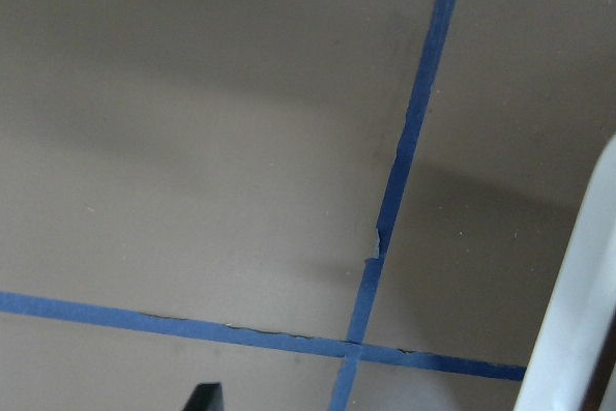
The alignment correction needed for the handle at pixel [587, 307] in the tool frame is 6.1 cm to the right and 3.4 cm up.
